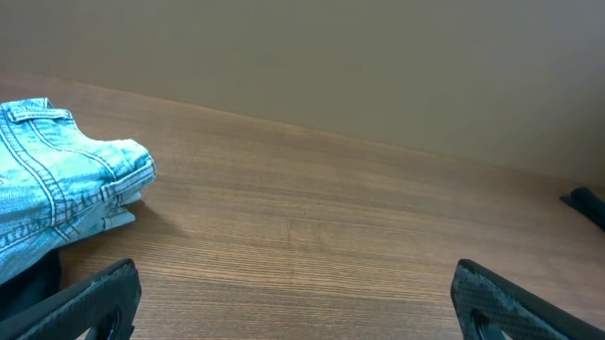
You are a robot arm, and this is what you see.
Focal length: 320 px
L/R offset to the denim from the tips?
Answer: 17.4 cm left.
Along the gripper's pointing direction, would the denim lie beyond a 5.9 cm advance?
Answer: Yep.
